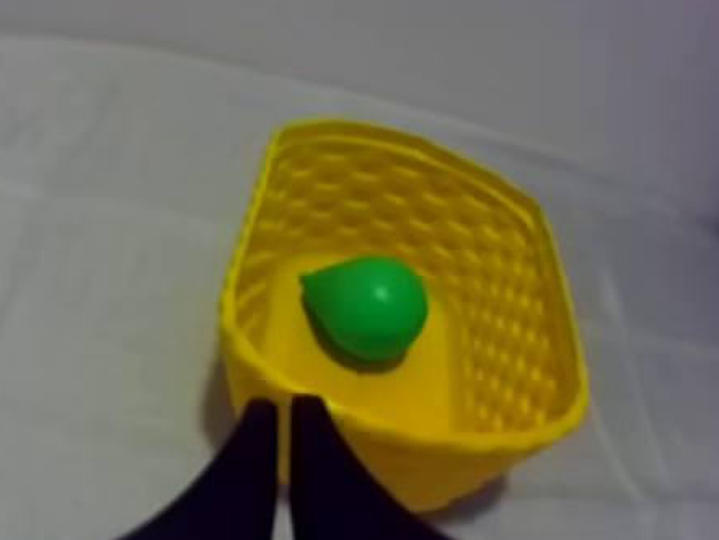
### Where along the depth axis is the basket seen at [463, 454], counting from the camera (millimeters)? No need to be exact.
247mm

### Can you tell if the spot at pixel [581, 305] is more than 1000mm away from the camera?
No

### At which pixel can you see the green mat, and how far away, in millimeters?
Not in the image

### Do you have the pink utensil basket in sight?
No

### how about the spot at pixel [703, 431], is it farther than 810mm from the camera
No

